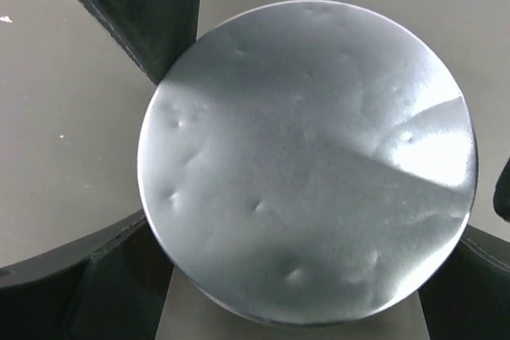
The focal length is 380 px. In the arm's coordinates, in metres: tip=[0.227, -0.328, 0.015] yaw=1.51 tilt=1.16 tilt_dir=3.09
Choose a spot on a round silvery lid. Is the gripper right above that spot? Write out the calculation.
Round silvery lid: pixel (306, 164)
Going straight down, the gripper lands at: (294, 193)
Offset right in the picture ≈ 0.006 m
Offset up in the picture ≈ -0.005 m, ignoring height (the point only appears above the landing spot because of the viewpoint)
Picture right, in the arm's axes = (cos(yaw), sin(yaw)) = (cos(1.51), sin(1.51)) = (0.061, 0.998)
Picture up, in the arm's axes = (-sin(yaw), cos(yaw)) = (-0.998, 0.061)
Move = offset right × picture right + offset up × picture up = 0.006 × (0.061, 0.998) + (-0.005) × (-0.998, 0.061) = (0.005, 0.006) m
Target = tip + move = (0.227, -0.328) + (0.005, 0.006) = (0.232, -0.322) m
Distance to move = √(0.005² + 0.006²) = 0.008 m
Lined up (within 0.02 m)? 0.008 < 0.02, so yes
